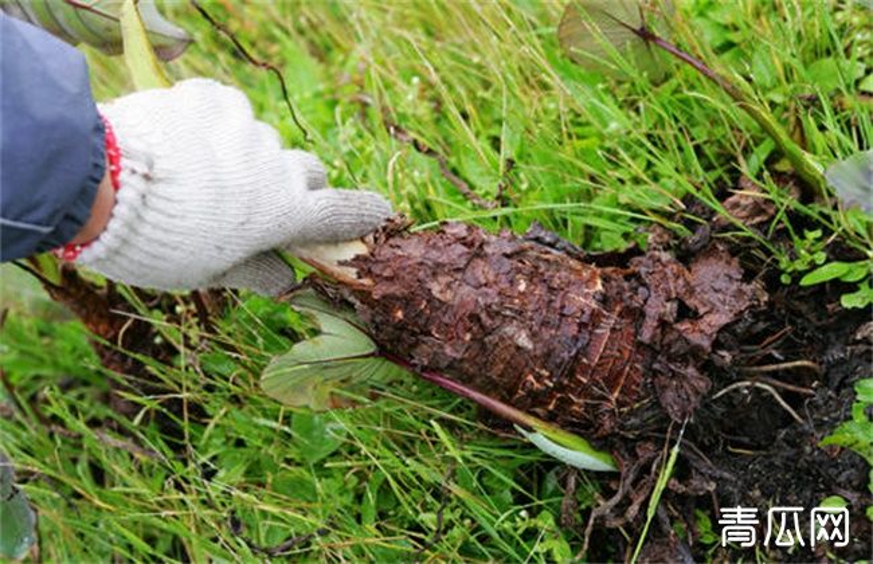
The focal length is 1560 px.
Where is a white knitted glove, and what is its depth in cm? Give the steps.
Location: (215, 195)
Edge pixels: (121, 176), (376, 224)
Size in pixels = √((376 − 121)² + (224 − 176)²) = 259 px
True size ≈ 15.1 cm
Depth = focal length × true size ÷ size in pixels = 1560 × 15.1 ÷ 259 = 90.9 cm
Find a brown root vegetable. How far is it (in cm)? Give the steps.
Location: (547, 320)
Edge pixels: (305, 255), (708, 348)
Size in pixels = √((708 − 305)² + (348 − 255)²) = 414 px
True size ≈ 25.4 cm
Depth = focal length × true size ÷ size in pixels = 1560 × 25.4 ÷ 414 = 95.7 cm
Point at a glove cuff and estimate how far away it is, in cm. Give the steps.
Location: (113, 177)
Edge pixels: (69, 261), (114, 132)
Size in pixels = √((114 − 69)² + (261 − 132)²) = 137 px
True size ≈ 7.6 cm
Depth = focal length × true size ÷ size in pixels = 1560 × 7.6 ÷ 137 = 86.5 cm
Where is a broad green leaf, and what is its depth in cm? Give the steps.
Location: (324, 360)
Edge pixels: (270, 396), (365, 333)
Size in pixels = √((365 − 270)² + (396 − 333)²) = 114 px
True size ≈ 7.0 cm
Depth = focal length × true size ÷ size in pixels = 1560 × 7.0 ÷ 114 = 95.8 cm
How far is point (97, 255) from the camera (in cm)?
87.8
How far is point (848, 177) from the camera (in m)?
0.890
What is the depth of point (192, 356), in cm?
108.3
